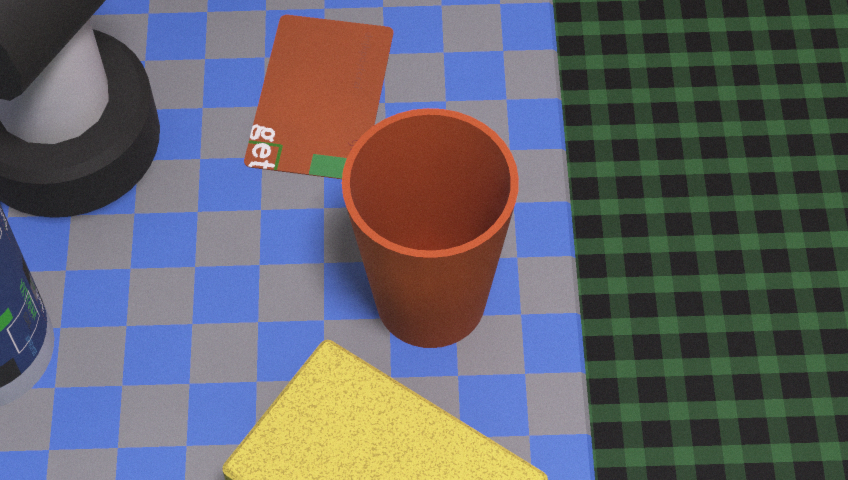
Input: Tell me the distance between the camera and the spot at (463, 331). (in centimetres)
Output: 67.0 cm
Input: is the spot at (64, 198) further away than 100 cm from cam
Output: nope
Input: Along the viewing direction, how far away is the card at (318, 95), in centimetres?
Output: 74.1 cm
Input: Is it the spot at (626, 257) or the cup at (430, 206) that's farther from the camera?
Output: the spot at (626, 257)
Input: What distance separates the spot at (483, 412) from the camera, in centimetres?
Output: 66.2 cm
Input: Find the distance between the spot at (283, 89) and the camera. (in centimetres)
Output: 74.3 cm
